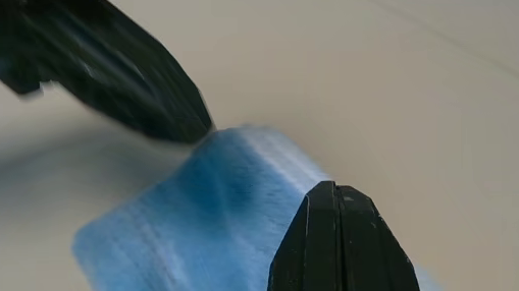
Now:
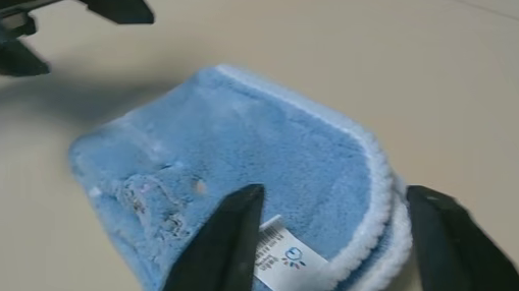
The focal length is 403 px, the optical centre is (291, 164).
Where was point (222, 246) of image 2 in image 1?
on the gripper
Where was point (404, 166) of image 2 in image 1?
[449, 286]
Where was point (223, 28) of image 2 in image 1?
[248, 77]
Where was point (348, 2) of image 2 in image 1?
[379, 59]
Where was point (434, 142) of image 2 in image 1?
[480, 258]
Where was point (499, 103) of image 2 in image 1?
out of view
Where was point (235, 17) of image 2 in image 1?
[260, 64]
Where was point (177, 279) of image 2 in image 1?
on the gripper
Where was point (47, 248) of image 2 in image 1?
out of view
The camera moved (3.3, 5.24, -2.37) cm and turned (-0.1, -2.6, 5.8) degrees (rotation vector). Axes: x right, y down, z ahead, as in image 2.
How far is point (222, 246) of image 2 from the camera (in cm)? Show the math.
Match in image 1: it moves with the camera, so can't triangulate
Depth by eye ≈ 8.9 cm
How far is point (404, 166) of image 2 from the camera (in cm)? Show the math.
Match in image 1: (449, 286)
Lens distortion: small
Corrected for the turn = (449, 286) rotated by (0.1, 2.6, -5.8) degrees = (482, 270)
Parallax in y = 270 - 166 = 104 px
Pixels from centre = 270 - 164 = 106 px
Depth = (focal length × move down - pixels from centre × move ahead) / parallax = (403 × 5.24 - 106 × (-2.37)) / 104 = (2111.72 - (-251.22)) / 104 = 2362.94 / 104 = 22.7 cm
